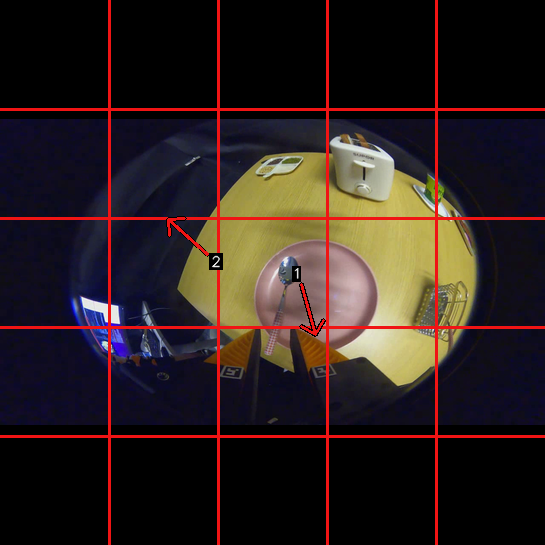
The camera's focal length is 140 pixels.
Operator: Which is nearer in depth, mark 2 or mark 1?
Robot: mark 1
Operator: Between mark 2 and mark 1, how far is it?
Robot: 906 millimetres
